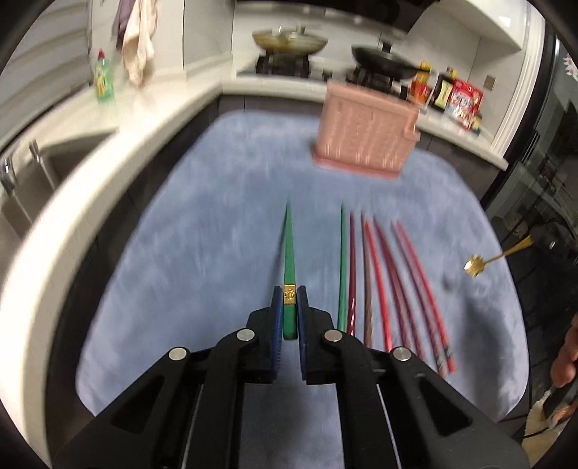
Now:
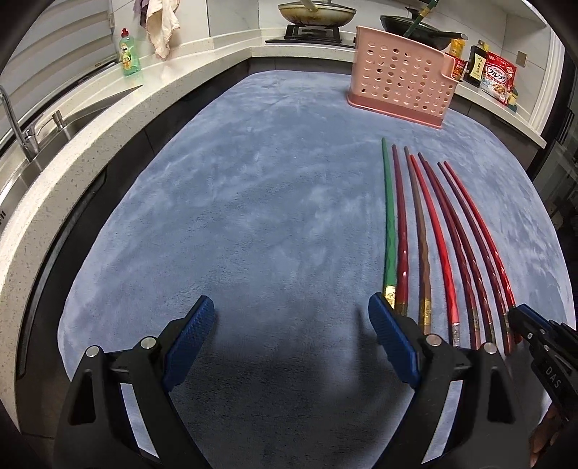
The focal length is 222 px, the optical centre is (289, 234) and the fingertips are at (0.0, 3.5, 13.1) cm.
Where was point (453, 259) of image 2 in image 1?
[393, 317]
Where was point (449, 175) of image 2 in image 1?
[399, 236]
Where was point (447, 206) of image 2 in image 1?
[394, 270]
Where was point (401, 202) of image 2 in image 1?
[353, 273]
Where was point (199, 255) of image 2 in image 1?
[201, 331]
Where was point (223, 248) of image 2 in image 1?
[219, 324]
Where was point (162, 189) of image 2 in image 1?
[156, 264]
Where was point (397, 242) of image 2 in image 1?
[347, 310]
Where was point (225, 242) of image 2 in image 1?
[220, 320]
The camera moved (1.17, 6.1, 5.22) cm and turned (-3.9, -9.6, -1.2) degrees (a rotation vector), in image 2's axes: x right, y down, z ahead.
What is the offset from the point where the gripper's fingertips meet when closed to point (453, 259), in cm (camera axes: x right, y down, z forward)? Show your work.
Match in image 1: (393, 317)
Lens distortion: too large to triangulate
Depth by eye: about 15.3 cm
Right of the camera: about 14.1 cm
Down from the camera: about 2.2 cm
From the fingertips = (right, down, depth) - fingertips = (14.1, 2.2, 15.3) - (0.0, 3.5, 13.1) = (14.1, -1.3, 2.2) cm
Between the fingers? no
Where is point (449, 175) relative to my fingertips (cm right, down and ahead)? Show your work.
Match in image 1: (399, 236)
Lens distortion: too large to triangulate
Depth by eye: about 22.0 cm
Right of the camera: about 20.2 cm
Down from the camera: about -7.3 cm
From the fingertips = (right, down, depth) - fingertips = (20.2, -7.3, 22.0) - (0.0, 3.5, 13.1) = (20.2, -10.8, 8.9) cm
Between the fingers? no
